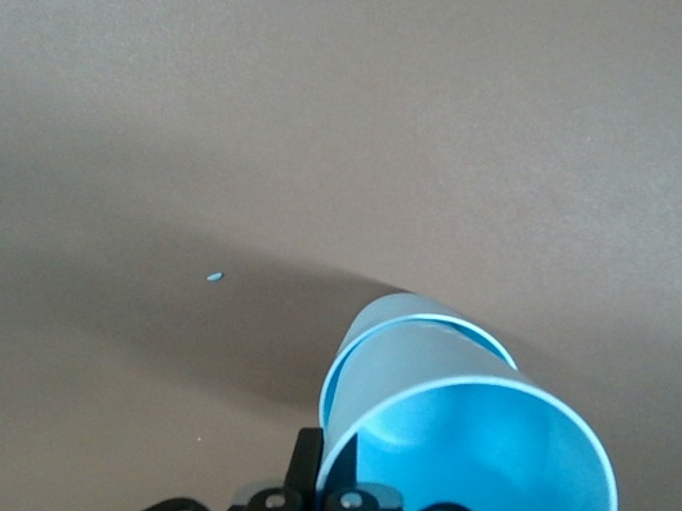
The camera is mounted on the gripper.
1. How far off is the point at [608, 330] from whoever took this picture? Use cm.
27.0
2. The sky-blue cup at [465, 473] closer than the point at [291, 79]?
yes
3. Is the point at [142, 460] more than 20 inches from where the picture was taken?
no
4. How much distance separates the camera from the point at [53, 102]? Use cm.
26.0
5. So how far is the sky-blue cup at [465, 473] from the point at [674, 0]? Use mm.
233
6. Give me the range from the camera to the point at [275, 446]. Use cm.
28.3
